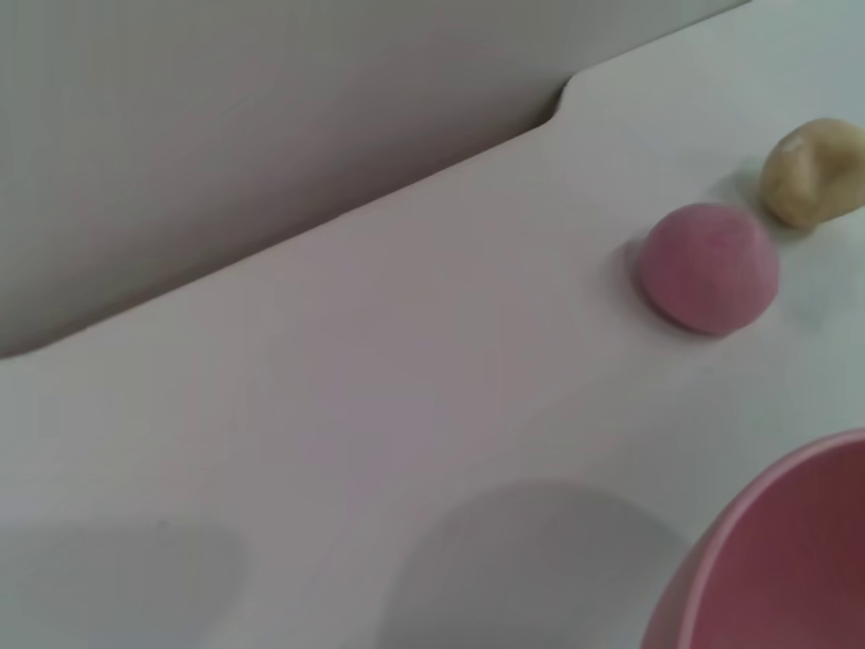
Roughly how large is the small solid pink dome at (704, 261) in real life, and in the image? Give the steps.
Physical size ≈ 6.4 cm
Edge pixels: (662, 219), (759, 316)
Size in pixels = √((759 − 662)² + (316 − 219)²) = 137 px
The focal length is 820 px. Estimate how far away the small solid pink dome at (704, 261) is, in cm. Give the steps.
Distance from the camera = focal length × physical size ÷ size in pixels = 820 × 6.4 ÷ 137 = 38.3 cm
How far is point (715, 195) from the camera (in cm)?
46.9
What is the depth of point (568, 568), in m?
0.313
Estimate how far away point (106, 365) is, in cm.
32.2
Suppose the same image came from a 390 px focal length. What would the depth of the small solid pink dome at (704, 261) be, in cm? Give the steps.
Distance from the camera = focal length × physical size ÷ size in pixels = 390 × 6.4 ÷ 137 = 18.2 cm
